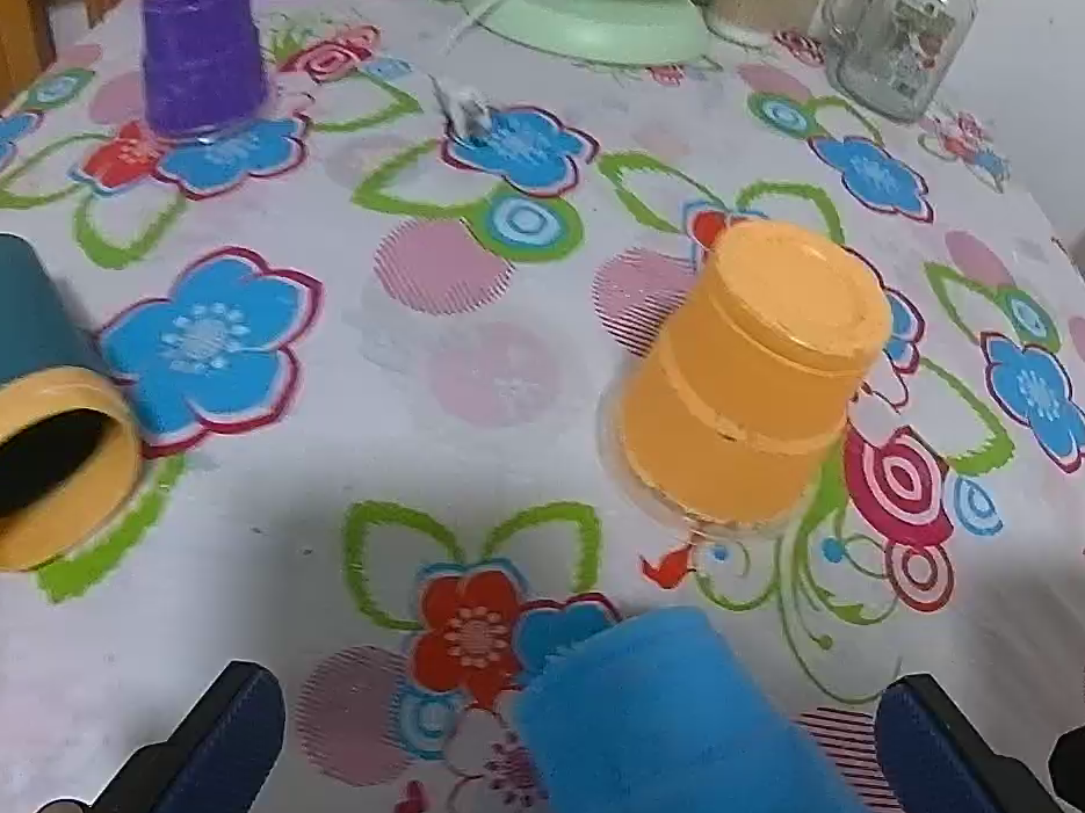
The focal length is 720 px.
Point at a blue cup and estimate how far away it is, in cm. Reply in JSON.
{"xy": [684, 804], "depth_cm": 11.8}
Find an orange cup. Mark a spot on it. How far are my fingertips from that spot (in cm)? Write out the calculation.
Where the fingertips would meet: pixel (572, 649), depth ≈ 13.1 cm
Orange cup: pixel (742, 375), depth ≈ 17.7 cm
Ahead = object depth - fingertip depth = 17.7 - 13.1 = 4.6 cm
Right of the fingertips ≈ 4.3 cm
Down from the fingertips ≈ -5.7 cm
Straight-line distance = sqrt(ahead^2 + right^2 + down^2) = sqrt(4.6^2 + 4.3^2 + (-5.7)^2) = 8.5 cm
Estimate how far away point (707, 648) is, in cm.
14.6
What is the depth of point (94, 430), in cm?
18.8
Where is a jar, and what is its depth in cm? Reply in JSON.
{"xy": [910, 15], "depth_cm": 38.2}
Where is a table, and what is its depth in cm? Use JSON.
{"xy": [382, 375], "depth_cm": 23.2}
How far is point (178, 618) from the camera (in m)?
0.174
